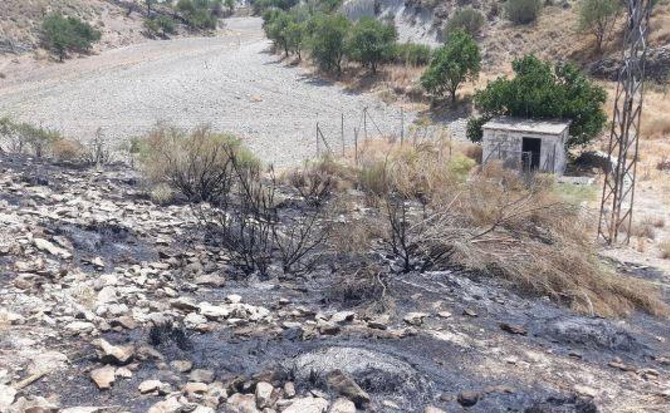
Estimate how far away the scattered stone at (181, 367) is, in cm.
699.6
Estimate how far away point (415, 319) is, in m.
8.680
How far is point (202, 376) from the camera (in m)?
6.820
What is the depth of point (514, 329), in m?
8.711
